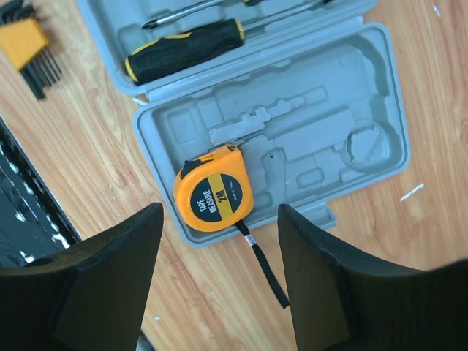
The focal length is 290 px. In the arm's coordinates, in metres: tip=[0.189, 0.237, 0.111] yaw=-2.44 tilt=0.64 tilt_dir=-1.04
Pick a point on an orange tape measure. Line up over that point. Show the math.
Orange tape measure: pixel (213, 196)
Where the gripper would land: (212, 182)
Offset right in the picture ~ 0.002 m
Offset up in the picture ~ -0.012 m
Picture right, in the arm's axes = (cos(yaw), sin(yaw)) = (cos(-2.44), sin(-2.44)) = (-0.764, -0.645)
Picture up, in the arm's axes = (-sin(yaw), cos(yaw)) = (0.645, -0.764)
Move = offset right * picture right + offset up * picture up = 0.002 * (-0.764, -0.645) + (-0.012) * (0.645, -0.764) = (-0.009, 0.008) m
New position = tip + move = (0.189, 0.237) + (-0.009, 0.008) = (0.180, 0.245) m
Distance to move = sqrt((-0.009)**2 + 0.008**2) = 0.012 m
Lined up to begin with (within 0.02 m)? 0.012 < 0.02, so yes
